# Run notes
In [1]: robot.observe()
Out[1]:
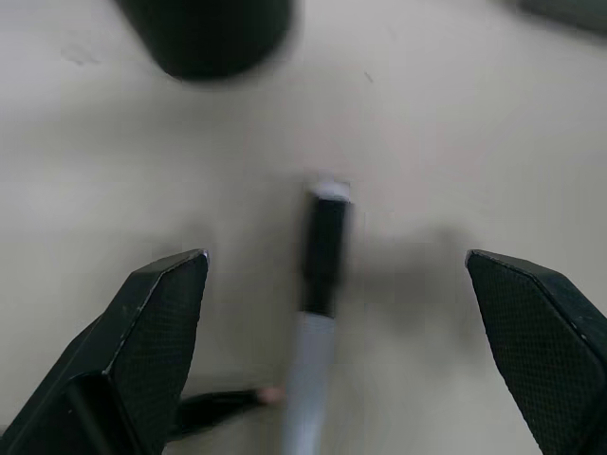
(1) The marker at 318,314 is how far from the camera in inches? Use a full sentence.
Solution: The marker at 318,314 lies at roughly 4 inches from the camera.
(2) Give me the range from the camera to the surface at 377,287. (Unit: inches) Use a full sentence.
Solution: The surface at 377,287 lies at roughly 4 inches from the camera.
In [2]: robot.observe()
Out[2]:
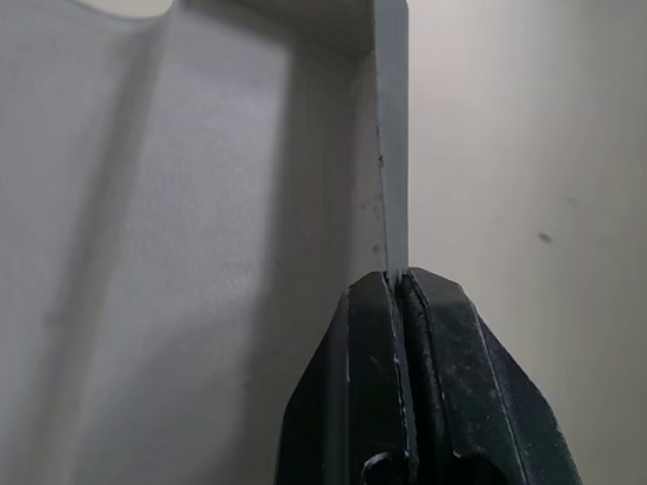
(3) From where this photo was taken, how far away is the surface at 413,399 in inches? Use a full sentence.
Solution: Relative to the camera, the surface at 413,399 sits at a depth of 3 inches.
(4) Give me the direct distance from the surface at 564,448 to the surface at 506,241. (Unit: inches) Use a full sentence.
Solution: The surface at 506,241 lies at a distance from the surface at 564,448 of about 4 inches.
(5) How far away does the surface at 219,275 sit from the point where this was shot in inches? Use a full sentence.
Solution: The distance from the camera to the surface at 219,275 is 4 inches.
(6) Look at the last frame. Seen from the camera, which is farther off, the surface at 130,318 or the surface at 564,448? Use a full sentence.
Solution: Seen from the camera, of the surface at 130,318 and the surface at 564,448 the further one is the surface at 130,318.
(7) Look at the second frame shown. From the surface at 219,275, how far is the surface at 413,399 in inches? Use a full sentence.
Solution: A straight line from the surface at 219,275 to the surface at 413,399 would be 2 inches long.
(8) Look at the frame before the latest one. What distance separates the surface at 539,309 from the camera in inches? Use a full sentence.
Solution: From the lens, the surface at 539,309 is about 3 inches away.
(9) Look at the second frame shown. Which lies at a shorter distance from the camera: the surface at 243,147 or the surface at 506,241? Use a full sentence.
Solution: Comparing the surface at 243,147 and the surface at 506,241, the smaller distance from the camera belongs to the surface at 243,147.
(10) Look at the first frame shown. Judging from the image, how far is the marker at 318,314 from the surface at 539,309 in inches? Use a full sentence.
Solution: The marker at 318,314 and the surface at 539,309 are 2 inches apart.
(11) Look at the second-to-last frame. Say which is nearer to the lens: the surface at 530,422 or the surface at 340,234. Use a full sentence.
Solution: Of the surface at 530,422 and the surface at 340,234, the camera is closer to the surface at 530,422.
